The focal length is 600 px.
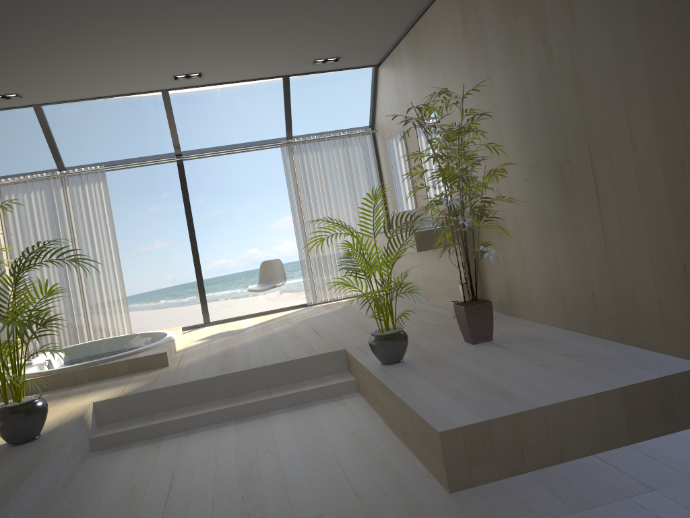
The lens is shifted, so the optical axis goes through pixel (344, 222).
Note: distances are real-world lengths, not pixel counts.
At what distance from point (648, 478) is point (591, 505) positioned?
31cm

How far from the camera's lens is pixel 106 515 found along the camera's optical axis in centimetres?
290

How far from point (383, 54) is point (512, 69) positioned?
2862 millimetres

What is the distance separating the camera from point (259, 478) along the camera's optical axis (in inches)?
119

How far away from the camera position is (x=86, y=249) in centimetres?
697

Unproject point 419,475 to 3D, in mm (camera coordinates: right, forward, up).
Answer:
(344, 2757, -1164)

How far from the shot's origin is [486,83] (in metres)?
4.50

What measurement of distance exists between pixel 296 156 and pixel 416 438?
16.4ft

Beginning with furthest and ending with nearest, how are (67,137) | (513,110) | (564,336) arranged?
(67,137)
(513,110)
(564,336)

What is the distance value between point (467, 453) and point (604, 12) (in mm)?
2302

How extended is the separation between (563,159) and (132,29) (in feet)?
11.2

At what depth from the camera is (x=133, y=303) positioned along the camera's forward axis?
54.1 feet

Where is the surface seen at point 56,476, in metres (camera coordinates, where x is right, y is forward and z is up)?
(-1.55, 3.21, -1.36)

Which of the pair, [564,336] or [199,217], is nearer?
[564,336]

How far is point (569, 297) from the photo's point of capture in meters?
3.87

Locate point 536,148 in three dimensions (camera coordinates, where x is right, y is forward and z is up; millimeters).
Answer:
(1272, 3971, 500)

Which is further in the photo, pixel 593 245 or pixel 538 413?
pixel 593 245

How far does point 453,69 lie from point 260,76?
258 centimetres

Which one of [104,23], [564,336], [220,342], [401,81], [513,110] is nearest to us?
[564,336]

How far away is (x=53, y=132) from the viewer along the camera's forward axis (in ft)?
52.0

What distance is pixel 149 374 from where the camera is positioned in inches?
191

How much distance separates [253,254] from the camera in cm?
1755

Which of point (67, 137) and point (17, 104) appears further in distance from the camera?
point (67, 137)
